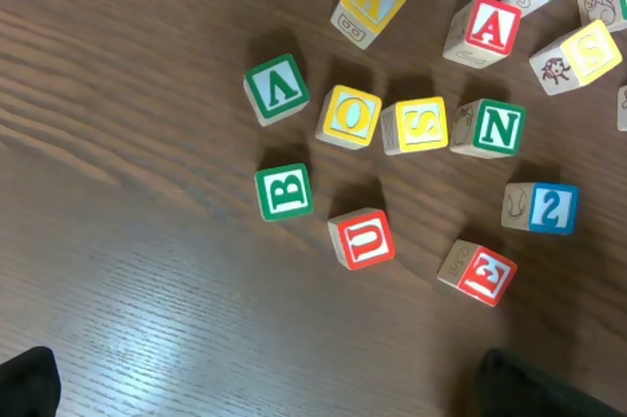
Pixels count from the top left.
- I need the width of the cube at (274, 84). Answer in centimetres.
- It measures about 3.2 centimetres.
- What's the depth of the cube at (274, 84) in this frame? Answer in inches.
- I'd estimate 9.9 inches.
